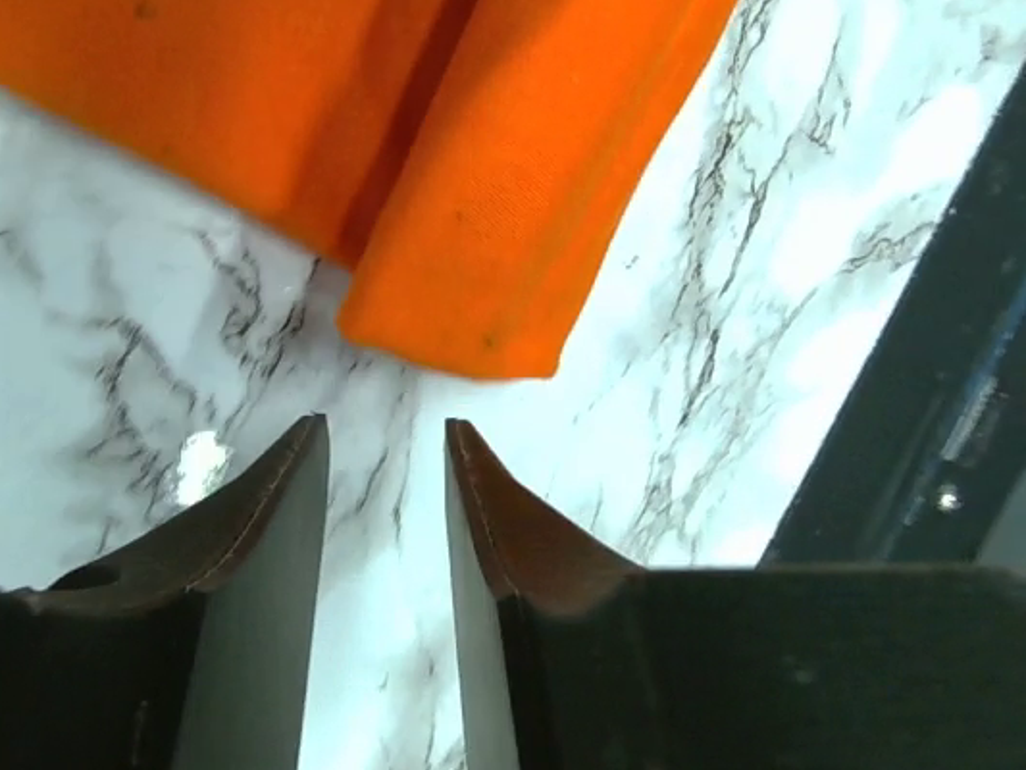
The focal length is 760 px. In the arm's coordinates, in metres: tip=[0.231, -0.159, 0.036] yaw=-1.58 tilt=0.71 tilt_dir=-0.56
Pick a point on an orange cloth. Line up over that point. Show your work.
Orange cloth: pixel (287, 43)
Where the gripper would land: (335, 388)
Offset right in the image ≈ -0.011 m
Offset up in the image ≈ 0.074 m
Image right, in the arm's axes = (cos(yaw), sin(yaw)) = (cos(-1.58), sin(-1.58)) = (-0.009, -1.000)
Image up, in the arm's axes = (-sin(yaw), cos(yaw)) = (1.000, -0.009)
Move = offset right × image right + offset up × image up = -0.011 × (-0.009, -1.000) + 0.074 × (1.000, -0.009) = (0.074, 0.010) m
Goal = tip + move = (0.231, -0.159) + (0.074, 0.010) = (0.305, -0.149) m
Distance to move = √(0.074² + 0.010²) = 0.075 m
Lined up before the move (within 0.02 m)? 0.075 ≥ 0.02, so no
